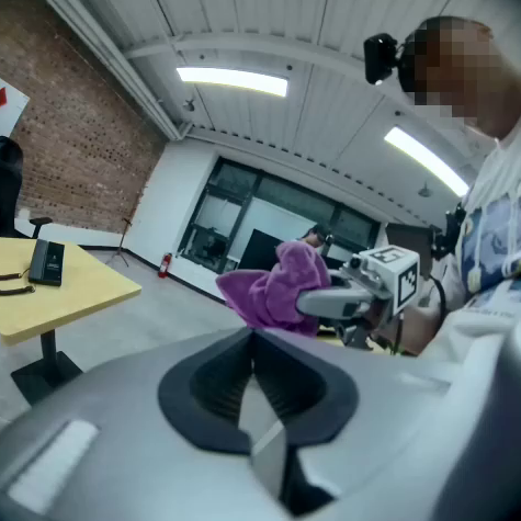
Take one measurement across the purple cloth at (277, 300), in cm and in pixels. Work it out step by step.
Actual size: about 12.2 cm
Edge pixels: (242, 319), (328, 274)
Apparent size = sqrt((328 - 242)^2 + (319 - 274)^2) = 97 px
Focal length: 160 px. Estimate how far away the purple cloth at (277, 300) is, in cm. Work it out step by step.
Depth = focal length * actual size / apparent size = 160 * 12.2 / 97 = 20.1 cm
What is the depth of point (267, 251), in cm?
107.5
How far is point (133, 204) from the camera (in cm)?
265.8
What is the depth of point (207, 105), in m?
1.996
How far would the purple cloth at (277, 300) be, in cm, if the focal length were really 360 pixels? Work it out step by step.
Depth = focal length * actual size / apparent size = 360 * 12.2 / 97 = 45.3 cm
